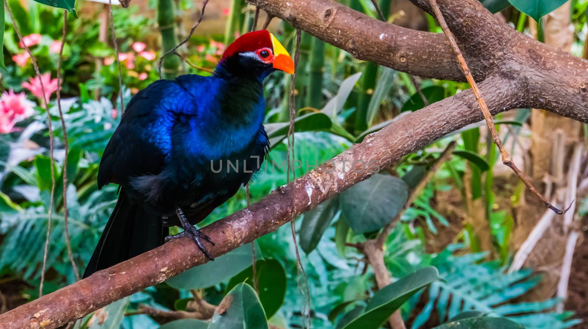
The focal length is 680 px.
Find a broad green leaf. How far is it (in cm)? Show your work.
Pixel: (214, 270)
Endpoints: (171, 285), (258, 251)
Span in the image = √((258 − 171)² + (285 − 251)²) = 93 px
Actual span ≈ 13.6 cm
Distance = focal length × actual span ÷ span in the image = 680 × 13.6 ÷ 93 = 99.4 cm
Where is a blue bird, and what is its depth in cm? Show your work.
Pixel: (186, 150)
Endpoints: (87, 275), (274, 37)
Span in the image = √((274 − 87)² + (275 − 37)²) = 303 px
Actual span ≈ 40.6 cm
Distance = focal length × actual span ÷ span in the image = 680 × 40.6 ÷ 303 = 91.1 cm
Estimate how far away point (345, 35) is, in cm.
88.4
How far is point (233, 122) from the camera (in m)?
0.888
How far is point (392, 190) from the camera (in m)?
1.070
